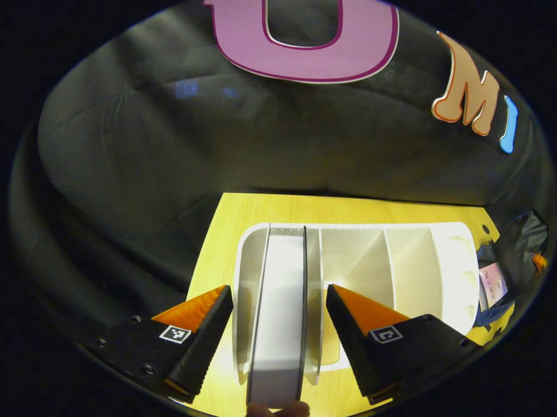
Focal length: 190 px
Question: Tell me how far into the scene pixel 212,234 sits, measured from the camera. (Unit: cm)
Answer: ~40.5 cm

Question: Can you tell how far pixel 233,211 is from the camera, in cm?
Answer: ~45.6 cm

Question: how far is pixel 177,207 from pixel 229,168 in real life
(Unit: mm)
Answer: ~167 mm

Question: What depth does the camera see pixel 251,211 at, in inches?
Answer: ~18.0 in

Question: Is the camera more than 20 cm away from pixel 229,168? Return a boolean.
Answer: true

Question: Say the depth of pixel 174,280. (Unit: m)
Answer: ~0.457 m

